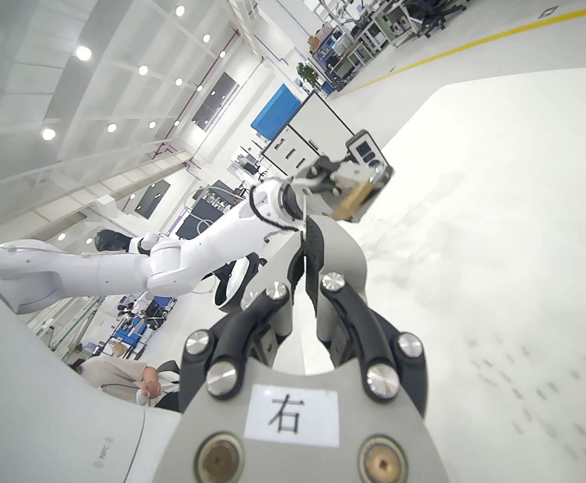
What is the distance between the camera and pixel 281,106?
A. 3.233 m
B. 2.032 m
B
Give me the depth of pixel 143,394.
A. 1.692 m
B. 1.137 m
B
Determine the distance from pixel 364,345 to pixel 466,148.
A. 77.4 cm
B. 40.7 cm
B
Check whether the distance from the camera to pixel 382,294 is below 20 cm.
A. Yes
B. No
B
